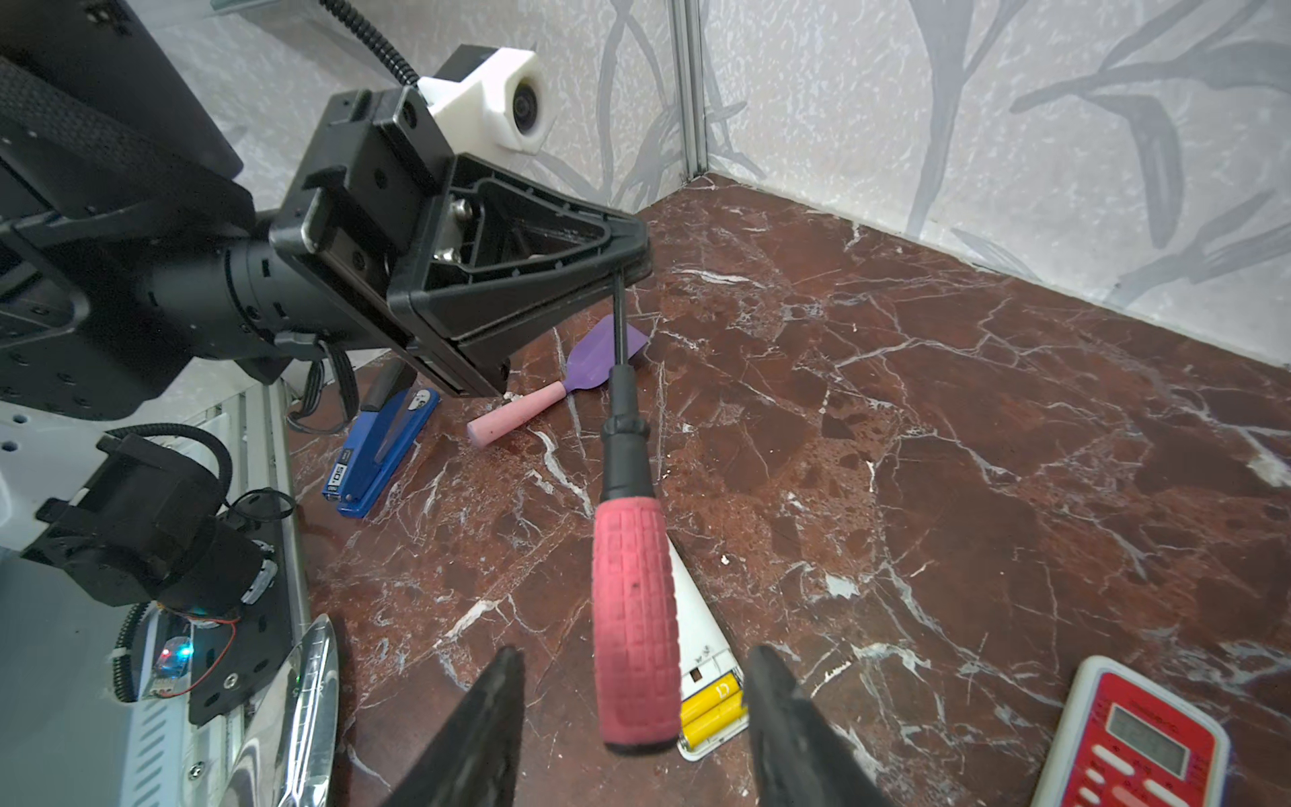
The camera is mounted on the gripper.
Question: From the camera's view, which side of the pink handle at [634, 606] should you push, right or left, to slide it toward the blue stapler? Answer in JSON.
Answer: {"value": "right"}

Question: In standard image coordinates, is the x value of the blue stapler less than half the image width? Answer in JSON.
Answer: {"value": "yes"}

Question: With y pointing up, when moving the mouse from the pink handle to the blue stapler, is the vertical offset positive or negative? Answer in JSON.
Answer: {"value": "positive"}

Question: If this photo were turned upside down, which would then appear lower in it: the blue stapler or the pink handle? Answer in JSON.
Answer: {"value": "the blue stapler"}

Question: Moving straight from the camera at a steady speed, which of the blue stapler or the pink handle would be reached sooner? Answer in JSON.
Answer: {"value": "the pink handle"}

